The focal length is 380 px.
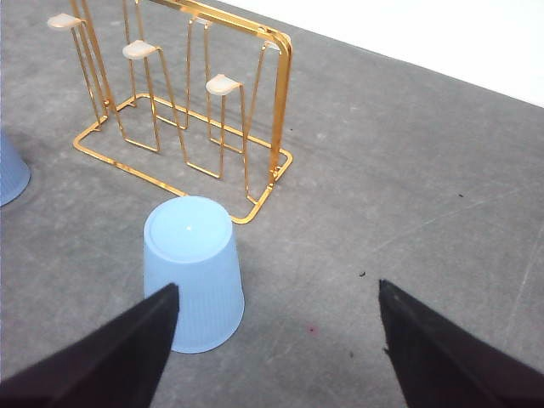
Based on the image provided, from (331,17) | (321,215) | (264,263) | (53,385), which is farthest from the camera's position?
(331,17)

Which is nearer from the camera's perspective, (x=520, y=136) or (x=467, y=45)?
(x=520, y=136)

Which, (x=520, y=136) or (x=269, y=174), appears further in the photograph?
(x=520, y=136)

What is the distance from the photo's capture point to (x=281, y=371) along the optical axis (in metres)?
0.303

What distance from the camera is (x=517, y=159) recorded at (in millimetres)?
525

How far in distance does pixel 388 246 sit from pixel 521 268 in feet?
0.461

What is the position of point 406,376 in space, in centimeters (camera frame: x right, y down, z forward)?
(3.4, 4.7, 10.5)

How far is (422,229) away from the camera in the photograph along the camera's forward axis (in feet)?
1.375

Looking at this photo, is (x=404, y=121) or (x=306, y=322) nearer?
(x=306, y=322)

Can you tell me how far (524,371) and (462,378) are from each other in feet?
0.038

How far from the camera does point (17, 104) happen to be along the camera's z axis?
0.475m

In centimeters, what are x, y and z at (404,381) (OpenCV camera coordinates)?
(3.5, 4.9, 10.7)

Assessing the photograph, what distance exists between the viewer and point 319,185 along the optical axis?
0.445 metres

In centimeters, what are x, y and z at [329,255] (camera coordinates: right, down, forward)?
(5.0, 5.2, 38.3)

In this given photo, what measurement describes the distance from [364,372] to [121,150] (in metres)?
0.345

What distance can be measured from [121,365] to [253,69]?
566mm

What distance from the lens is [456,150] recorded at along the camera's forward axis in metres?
0.523

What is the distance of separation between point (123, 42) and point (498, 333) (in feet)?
2.054

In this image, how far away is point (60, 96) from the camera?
49.4 centimetres

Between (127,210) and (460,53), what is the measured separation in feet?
1.850

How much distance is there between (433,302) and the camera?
362 mm

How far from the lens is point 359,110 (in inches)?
21.96

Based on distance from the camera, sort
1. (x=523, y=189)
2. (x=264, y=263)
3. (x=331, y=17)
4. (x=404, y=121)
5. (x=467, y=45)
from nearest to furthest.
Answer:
(x=264, y=263) < (x=523, y=189) < (x=404, y=121) < (x=467, y=45) < (x=331, y=17)
